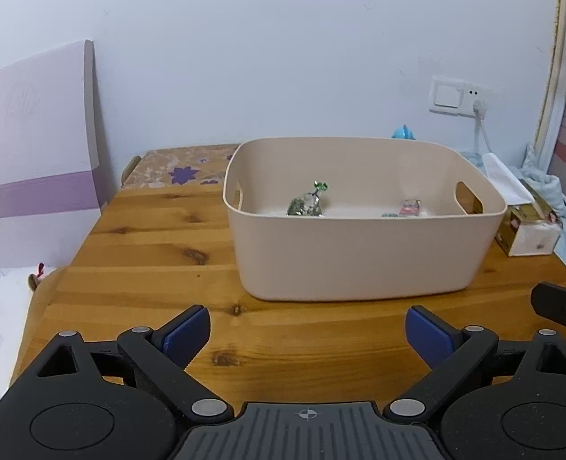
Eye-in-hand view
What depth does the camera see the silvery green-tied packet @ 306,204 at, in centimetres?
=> approx. 44.5 centimetres
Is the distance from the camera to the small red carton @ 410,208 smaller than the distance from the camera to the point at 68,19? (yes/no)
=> yes
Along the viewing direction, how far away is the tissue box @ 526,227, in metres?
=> approx. 0.378 metres
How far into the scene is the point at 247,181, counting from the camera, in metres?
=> approx. 0.444 metres
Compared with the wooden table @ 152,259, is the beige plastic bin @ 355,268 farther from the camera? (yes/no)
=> no
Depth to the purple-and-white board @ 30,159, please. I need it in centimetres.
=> approx. 63.0 centimetres
